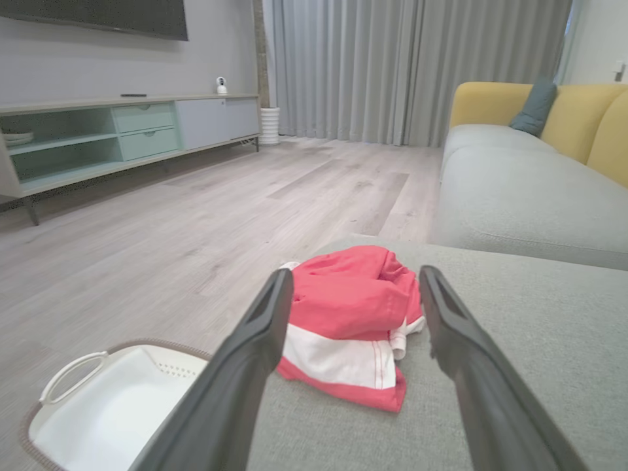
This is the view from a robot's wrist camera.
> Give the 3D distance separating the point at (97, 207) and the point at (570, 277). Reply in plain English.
About 206.5 centimeters apart.
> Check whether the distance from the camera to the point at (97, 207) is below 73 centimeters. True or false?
false
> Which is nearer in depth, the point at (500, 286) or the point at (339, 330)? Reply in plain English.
The point at (339, 330) is nearer.
